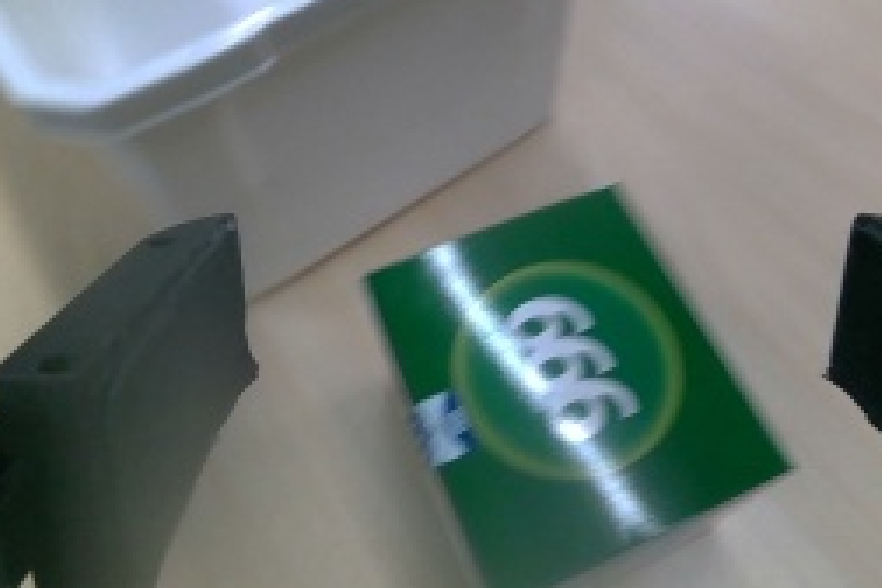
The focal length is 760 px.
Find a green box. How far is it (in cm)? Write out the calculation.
Pixel: (589, 425)
Opposite edges: (492, 228), (642, 540)
Size in the image = sqrt((642 - 492)^2 + (540 - 228)^2) = 346 px
Actual size: about 8.3 cm
Distance = focal length * actual size / size in the image = 760 * 8.3 / 346 = 18.2 cm
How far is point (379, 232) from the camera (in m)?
0.289
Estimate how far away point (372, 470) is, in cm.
24.3
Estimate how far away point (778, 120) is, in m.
0.314
